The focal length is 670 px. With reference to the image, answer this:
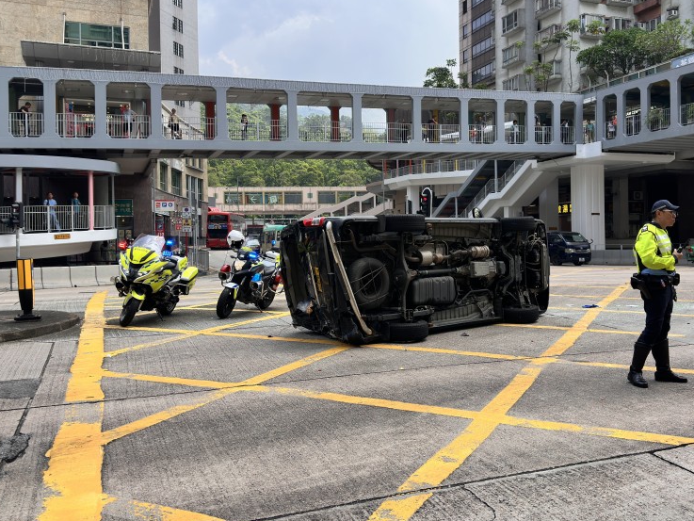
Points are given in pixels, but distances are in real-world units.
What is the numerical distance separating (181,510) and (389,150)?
29351 millimetres

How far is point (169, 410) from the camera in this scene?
5565mm

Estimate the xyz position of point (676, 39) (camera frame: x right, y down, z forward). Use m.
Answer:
(24.16, -16.22, 47.60)

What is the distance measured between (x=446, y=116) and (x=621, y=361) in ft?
119

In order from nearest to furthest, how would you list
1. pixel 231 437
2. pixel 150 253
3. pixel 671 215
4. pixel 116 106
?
pixel 231 437 < pixel 671 215 < pixel 150 253 < pixel 116 106

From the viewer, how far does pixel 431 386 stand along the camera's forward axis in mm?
6141

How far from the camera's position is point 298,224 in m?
8.57

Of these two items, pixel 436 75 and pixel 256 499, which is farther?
pixel 436 75

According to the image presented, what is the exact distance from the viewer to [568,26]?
2257 inches

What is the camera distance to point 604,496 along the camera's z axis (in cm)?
358

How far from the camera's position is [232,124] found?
32.5 meters

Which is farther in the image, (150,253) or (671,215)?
(150,253)

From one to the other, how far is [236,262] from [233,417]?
731 centimetres

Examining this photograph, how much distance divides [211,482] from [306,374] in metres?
2.91

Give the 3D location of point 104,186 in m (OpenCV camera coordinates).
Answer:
(-11.48, -3.54, 32.31)

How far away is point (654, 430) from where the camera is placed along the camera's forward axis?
4.71 metres

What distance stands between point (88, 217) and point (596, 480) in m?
26.8

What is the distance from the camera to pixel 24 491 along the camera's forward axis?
3.92 m

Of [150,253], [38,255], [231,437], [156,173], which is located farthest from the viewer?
[156,173]

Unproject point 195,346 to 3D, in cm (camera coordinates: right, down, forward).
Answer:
(-191, 108, 861)

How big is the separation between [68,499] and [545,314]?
8.63 meters

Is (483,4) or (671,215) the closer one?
(671,215)

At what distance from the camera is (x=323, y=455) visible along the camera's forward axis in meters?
4.34
